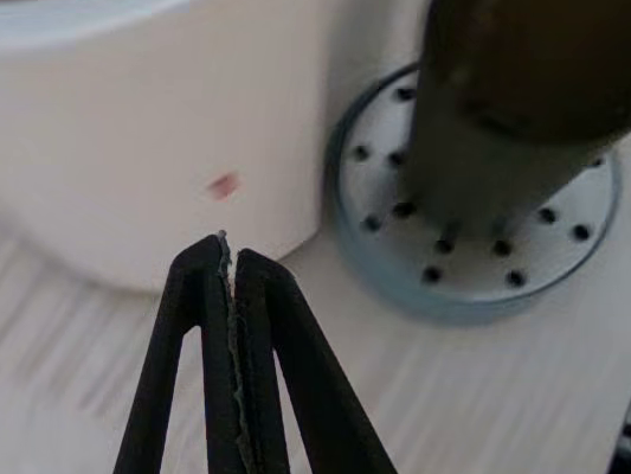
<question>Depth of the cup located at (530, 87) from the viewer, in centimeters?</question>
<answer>27.2 centimetres</answer>
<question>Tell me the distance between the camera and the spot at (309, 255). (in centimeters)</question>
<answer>41.0 centimetres</answer>
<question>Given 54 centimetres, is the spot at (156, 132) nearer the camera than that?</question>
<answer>Yes</answer>
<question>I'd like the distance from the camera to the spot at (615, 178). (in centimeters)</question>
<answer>37.3 centimetres</answer>
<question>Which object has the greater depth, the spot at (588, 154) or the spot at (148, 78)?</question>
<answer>The spot at (588, 154)</answer>
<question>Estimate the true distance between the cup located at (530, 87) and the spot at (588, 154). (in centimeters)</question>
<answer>2.9 centimetres</answer>
